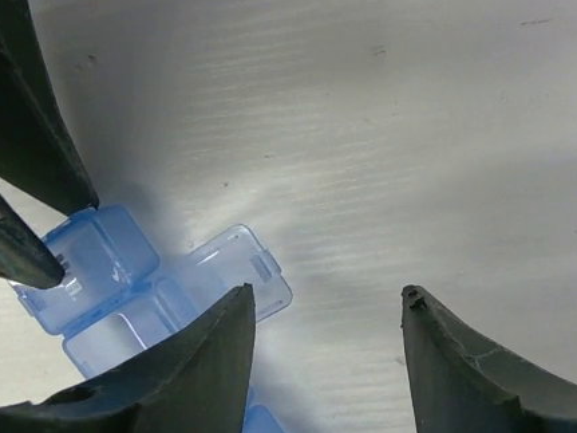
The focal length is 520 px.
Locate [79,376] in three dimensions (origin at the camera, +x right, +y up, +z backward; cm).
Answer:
(-7.9, -6.0, -20.2)

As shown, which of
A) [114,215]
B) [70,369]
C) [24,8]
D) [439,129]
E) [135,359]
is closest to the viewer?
[135,359]

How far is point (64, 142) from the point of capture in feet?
0.505

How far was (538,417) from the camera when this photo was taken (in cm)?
5.2

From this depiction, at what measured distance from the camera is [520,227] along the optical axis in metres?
0.152

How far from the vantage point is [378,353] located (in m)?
0.172

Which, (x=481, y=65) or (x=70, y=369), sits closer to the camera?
(x=481, y=65)

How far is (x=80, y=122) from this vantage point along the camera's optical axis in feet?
0.583

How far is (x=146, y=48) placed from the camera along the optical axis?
16.7cm

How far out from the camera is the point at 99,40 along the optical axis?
170mm

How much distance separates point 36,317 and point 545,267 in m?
0.159

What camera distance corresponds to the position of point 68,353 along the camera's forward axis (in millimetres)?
172

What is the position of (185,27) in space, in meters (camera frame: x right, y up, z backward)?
(-0.031, 0.057, -0.162)

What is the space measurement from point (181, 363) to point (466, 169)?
0.333 feet

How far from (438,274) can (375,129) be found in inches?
1.93

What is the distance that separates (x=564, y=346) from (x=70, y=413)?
0.147m

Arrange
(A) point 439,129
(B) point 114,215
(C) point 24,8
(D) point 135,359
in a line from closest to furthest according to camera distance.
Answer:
(D) point 135,359, (C) point 24,8, (A) point 439,129, (B) point 114,215

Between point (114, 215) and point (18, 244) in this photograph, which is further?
point (114, 215)

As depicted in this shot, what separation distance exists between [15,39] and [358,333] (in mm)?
125

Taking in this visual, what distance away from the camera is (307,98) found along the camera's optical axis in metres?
0.158

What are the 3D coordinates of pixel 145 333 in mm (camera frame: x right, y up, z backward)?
(-44, -36, -165)

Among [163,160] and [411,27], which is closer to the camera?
[411,27]

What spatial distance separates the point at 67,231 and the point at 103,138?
33mm
